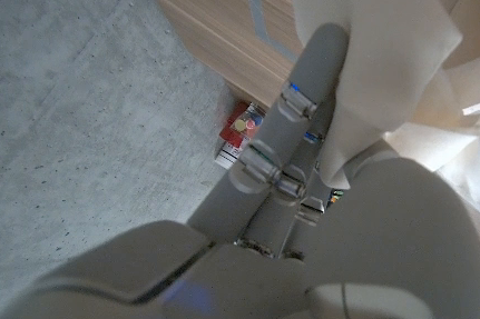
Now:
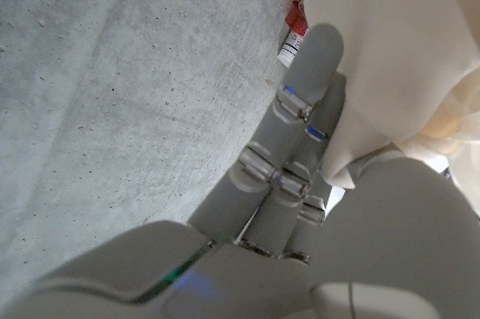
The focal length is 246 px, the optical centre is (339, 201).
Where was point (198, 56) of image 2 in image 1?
[105, 194]
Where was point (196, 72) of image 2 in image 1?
[102, 208]
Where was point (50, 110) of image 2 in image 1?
out of view
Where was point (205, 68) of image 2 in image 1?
[116, 200]
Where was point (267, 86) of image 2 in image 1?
[204, 186]
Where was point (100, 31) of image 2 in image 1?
out of view
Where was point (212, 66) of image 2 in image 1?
[125, 196]
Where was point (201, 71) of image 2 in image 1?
[109, 205]
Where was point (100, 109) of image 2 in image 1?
out of view
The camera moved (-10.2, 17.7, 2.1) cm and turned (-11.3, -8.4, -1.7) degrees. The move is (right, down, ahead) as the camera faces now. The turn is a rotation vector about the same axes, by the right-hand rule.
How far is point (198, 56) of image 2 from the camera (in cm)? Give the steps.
Same point in image 1: (105, 194)
Lens distortion: small, but non-square pixels can throw off triangulation
Depth by eye ~ 59.5 cm
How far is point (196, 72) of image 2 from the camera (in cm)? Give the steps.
Same point in image 1: (102, 208)
Lens distortion: small, but non-square pixels can throw off triangulation
Depth by eye ~ 61.5 cm
